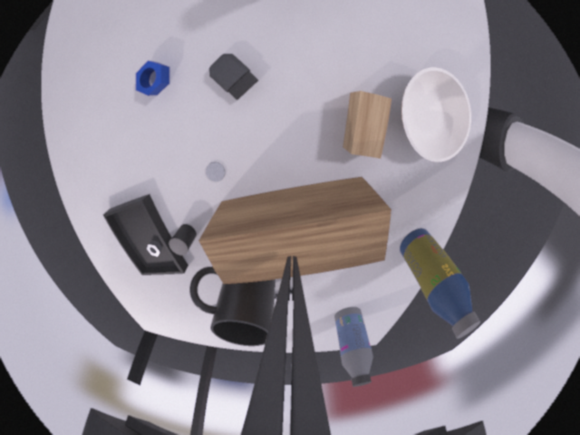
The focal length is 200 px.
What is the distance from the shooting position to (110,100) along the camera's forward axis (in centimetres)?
13.5

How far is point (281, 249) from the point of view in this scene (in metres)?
0.153

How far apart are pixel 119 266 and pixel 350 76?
1.503 feet

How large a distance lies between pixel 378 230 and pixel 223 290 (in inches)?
6.84

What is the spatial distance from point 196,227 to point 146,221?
0.076m

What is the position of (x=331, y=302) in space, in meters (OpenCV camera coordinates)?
(0.069, 0.141, 0.308)

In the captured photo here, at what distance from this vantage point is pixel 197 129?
0.547 ft

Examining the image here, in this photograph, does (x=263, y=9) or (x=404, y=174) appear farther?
(x=404, y=174)

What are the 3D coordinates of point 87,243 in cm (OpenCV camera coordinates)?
(-40.0, 5.1, 24.7)

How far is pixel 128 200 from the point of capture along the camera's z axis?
0.204 metres

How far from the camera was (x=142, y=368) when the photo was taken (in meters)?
1.148

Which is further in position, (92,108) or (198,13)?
(92,108)

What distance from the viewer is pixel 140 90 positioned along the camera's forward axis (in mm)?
125

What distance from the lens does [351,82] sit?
14.7 centimetres

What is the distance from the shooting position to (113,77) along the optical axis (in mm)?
121

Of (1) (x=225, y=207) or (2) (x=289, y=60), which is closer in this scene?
(2) (x=289, y=60)

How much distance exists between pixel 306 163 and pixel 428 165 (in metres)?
0.142
